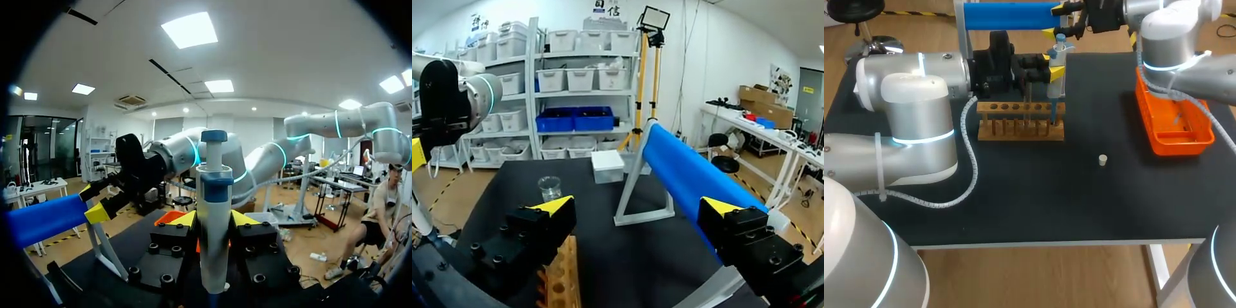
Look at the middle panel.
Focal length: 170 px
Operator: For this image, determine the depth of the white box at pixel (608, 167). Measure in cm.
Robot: 56.8 centimeters
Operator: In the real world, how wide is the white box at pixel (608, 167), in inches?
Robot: 4.2 inches
